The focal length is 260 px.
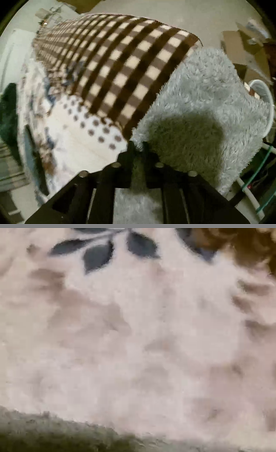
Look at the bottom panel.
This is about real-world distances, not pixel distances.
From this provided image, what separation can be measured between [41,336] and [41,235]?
0.377 ft

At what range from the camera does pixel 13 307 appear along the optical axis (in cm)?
22.0

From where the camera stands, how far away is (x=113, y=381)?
207 millimetres

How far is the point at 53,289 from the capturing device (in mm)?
227

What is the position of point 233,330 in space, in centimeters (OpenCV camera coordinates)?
(8.6, -1.1, 22.7)

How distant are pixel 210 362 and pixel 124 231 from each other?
15.2cm

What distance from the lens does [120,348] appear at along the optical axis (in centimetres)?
21.6

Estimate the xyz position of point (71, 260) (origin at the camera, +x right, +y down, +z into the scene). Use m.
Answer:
(-0.060, -0.079, 0.238)

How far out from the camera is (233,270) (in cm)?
24.5

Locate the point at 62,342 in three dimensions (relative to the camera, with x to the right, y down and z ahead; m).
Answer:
(-0.063, 0.001, 0.214)

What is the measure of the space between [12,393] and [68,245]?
0.497 feet

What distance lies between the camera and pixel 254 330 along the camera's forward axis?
0.23 meters

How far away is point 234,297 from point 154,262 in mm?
81

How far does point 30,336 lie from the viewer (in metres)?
0.21

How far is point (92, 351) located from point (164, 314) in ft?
0.23

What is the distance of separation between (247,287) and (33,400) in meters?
0.22

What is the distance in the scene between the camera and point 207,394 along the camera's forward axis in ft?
0.69

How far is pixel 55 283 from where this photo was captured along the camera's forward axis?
0.23 meters
